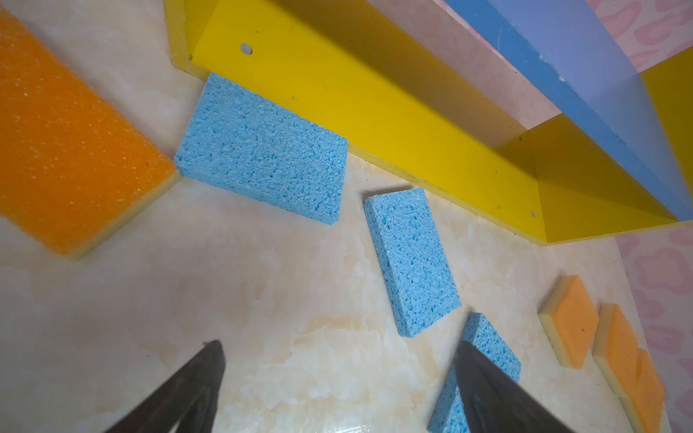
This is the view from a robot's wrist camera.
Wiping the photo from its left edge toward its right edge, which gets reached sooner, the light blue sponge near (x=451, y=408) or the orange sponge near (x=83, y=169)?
the orange sponge
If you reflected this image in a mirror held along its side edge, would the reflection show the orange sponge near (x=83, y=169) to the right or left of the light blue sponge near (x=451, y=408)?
right
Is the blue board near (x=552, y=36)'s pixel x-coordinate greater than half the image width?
yes
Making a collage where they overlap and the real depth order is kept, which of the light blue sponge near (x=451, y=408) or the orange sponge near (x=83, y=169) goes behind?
the light blue sponge
